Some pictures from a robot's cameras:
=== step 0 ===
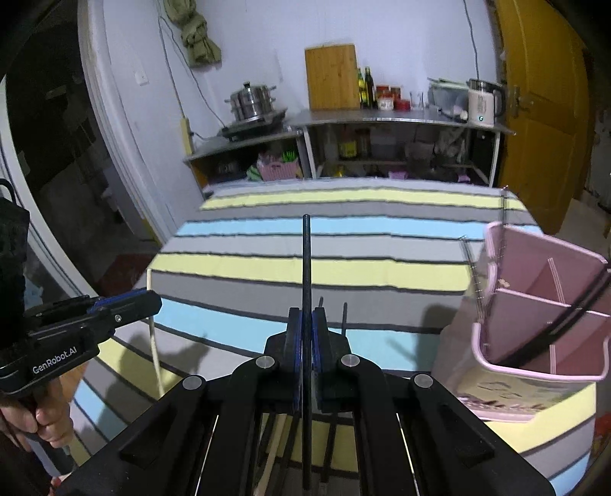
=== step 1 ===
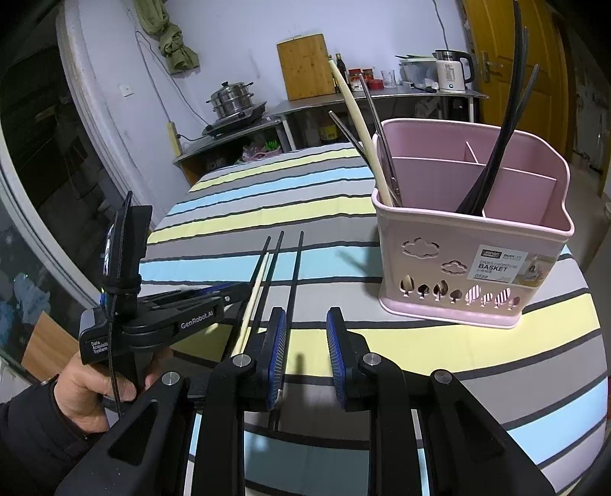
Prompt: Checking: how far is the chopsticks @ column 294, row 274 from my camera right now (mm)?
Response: 259

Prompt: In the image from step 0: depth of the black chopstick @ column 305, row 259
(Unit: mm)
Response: 147

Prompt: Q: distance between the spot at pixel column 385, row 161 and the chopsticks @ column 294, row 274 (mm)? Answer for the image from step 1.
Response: 158

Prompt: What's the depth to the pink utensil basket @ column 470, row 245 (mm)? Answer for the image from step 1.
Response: 115

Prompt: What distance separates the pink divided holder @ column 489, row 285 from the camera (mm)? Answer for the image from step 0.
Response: 99

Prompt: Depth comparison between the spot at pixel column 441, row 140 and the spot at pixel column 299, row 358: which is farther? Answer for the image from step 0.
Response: spot at pixel column 441, row 140

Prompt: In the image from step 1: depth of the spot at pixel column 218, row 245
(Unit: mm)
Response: 346

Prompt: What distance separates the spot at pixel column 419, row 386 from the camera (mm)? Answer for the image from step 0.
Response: 63

